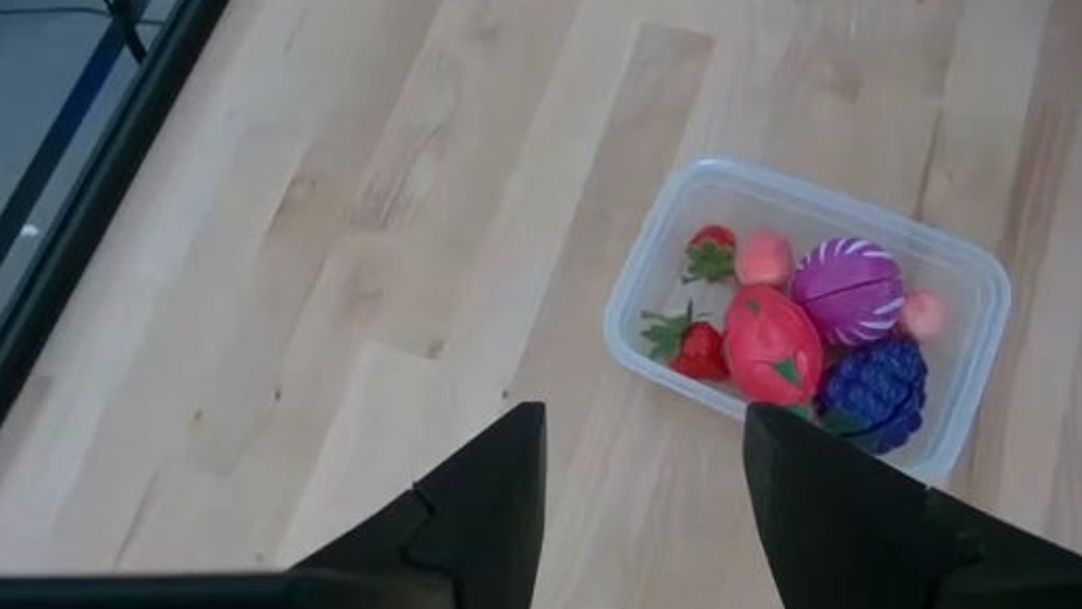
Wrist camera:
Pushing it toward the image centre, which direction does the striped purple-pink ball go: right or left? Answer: Left.
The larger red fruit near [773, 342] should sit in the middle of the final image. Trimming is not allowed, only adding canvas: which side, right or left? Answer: Right.
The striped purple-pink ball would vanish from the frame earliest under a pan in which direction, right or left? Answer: Left.
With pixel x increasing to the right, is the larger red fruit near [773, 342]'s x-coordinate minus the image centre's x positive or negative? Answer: Positive.
